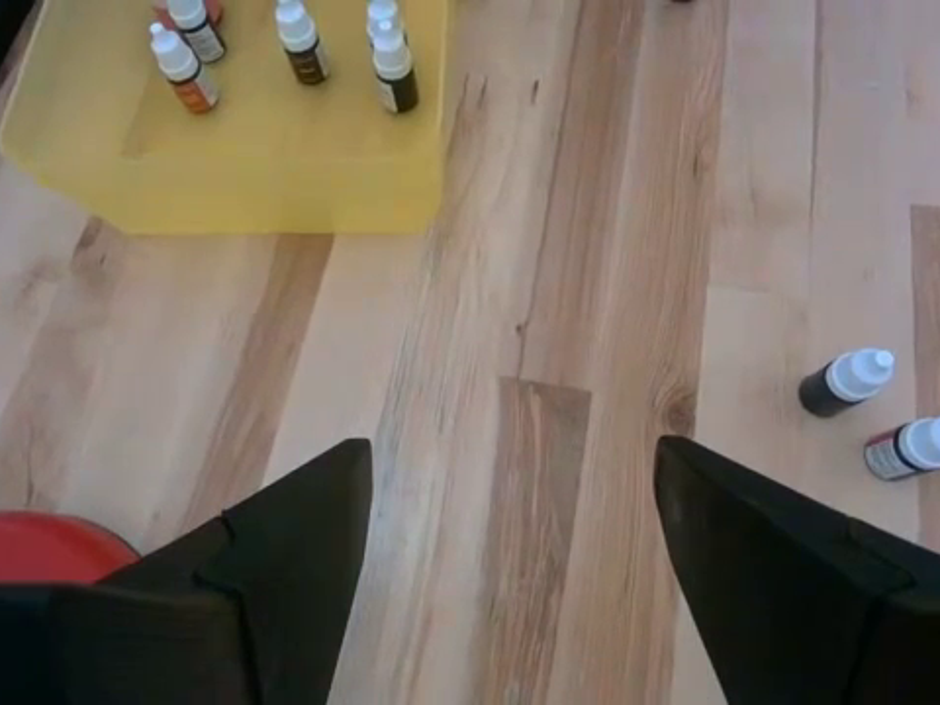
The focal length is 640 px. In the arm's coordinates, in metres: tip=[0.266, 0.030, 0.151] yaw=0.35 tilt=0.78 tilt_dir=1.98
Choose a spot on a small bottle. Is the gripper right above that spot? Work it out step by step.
Small bottle: pixel (923, 447)
Spot straight below the gripper: (515, 571)
Gap right in the picture ≈ 0.145 m
Gap up in the picture ≈ 0.035 m
Picture right, in the arm's axes = (cos(yaw), sin(yaw)) = (cos(0.35), sin(0.35)) = (0.939, 0.343)
Picture up, in the arm's axes = (-sin(yaw), cos(yaw)) = (-0.343, 0.939)
Move = gap right * picture right + gap up * picture up = 0.145 * (0.939, 0.343) + 0.035 * (-0.343, 0.939) = (0.124, 0.083) m
Goal = tip + move = (0.266, 0.030) + (0.124, 0.083) = (0.390, 0.113) m
Distance to move = sqrt(0.124^2 + 0.083^2) = 0.149 m
Lined up (within 0.02 m)? 0.149 >= 0.02, so no
